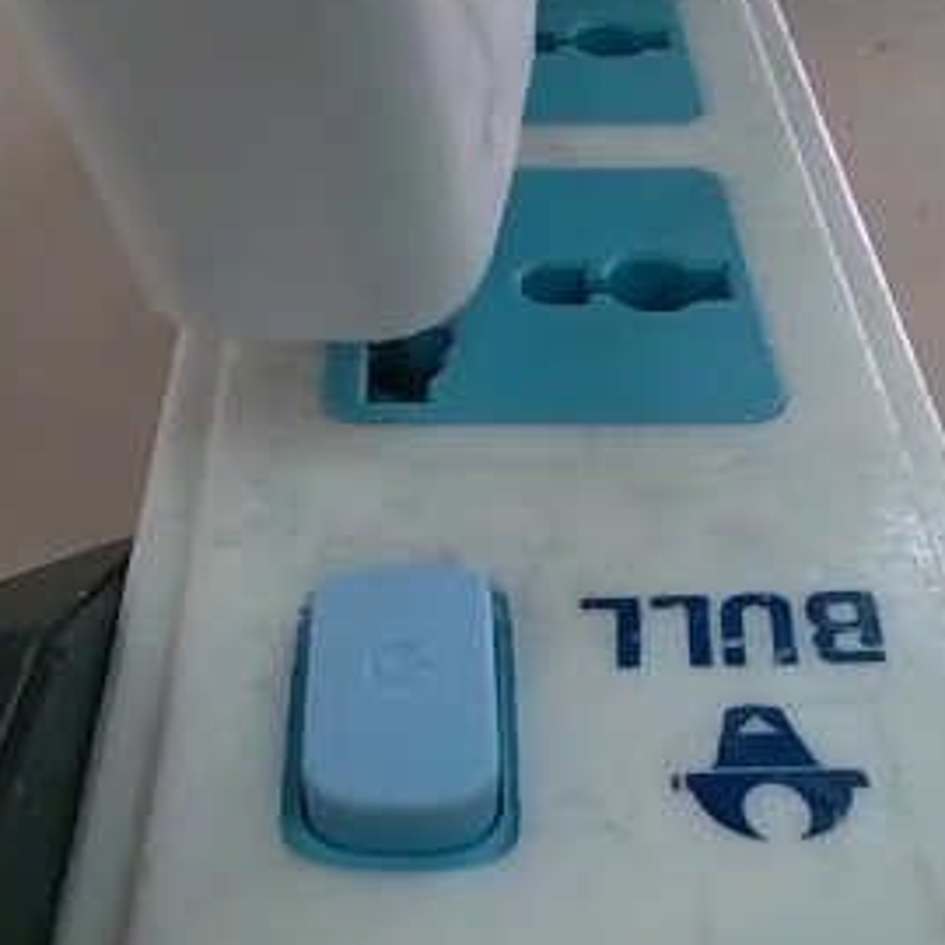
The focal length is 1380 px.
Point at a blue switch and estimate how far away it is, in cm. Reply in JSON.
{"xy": [397, 768], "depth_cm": 7.4}
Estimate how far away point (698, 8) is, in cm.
14.4
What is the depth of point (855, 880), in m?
0.07
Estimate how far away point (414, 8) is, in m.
0.07
